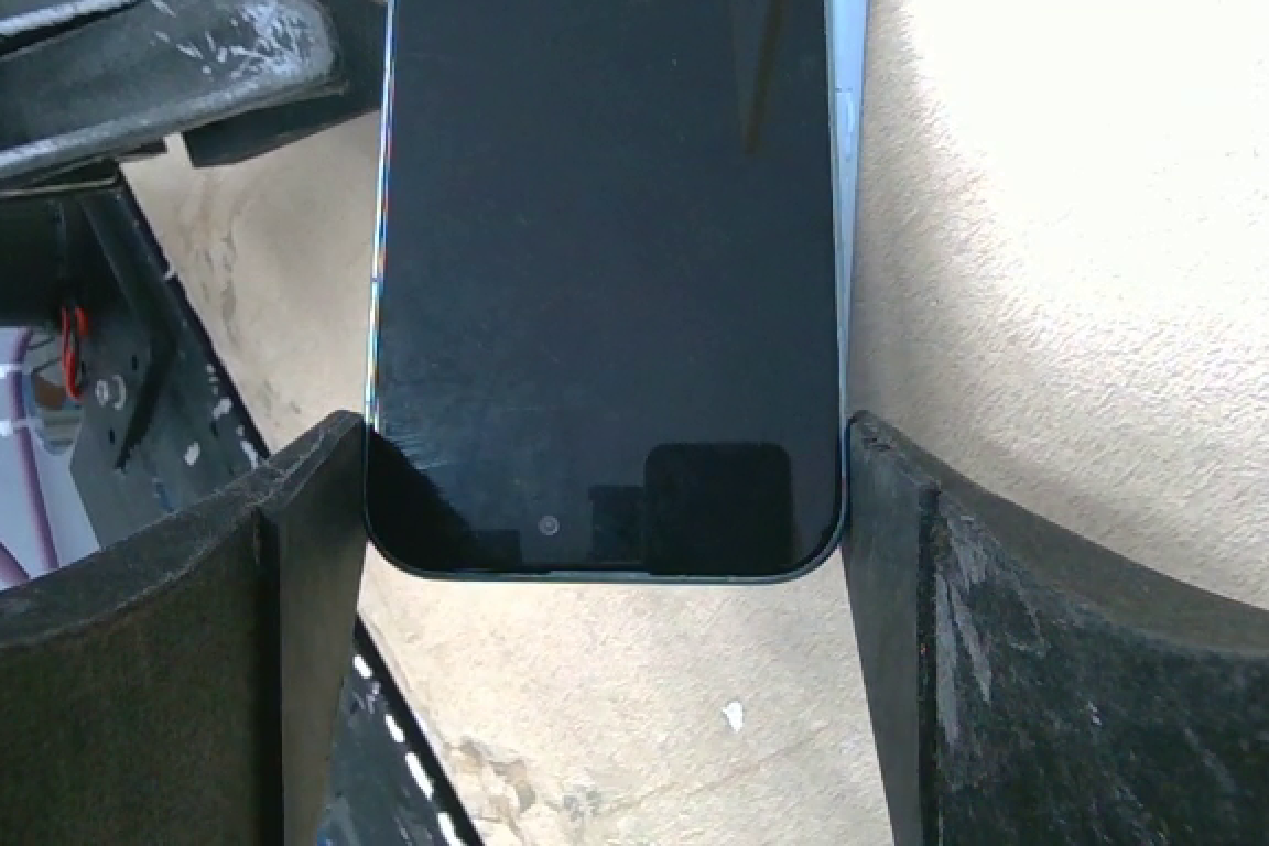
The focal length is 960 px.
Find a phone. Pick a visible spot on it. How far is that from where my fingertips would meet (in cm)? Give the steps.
Where the fingertips would meet: at (606, 431), depth: about 15.0 cm
Phone: at (602, 388), depth: about 14.0 cm
Forward = object depth - fingertip depth = 14.0 - 15.0 = -1.0 cm
Right of the fingertips: about -0.1 cm
Down from the fingertips: about -0.7 cm
Straight-line distance = sqrt(forward^2 + right^2 + down^2) = sqrt((-1.0)^2 + (-0.1)^2 + (-0.7)^2) = 1.2 cm
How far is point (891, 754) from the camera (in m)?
0.119
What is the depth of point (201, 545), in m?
0.091
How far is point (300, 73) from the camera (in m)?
0.166
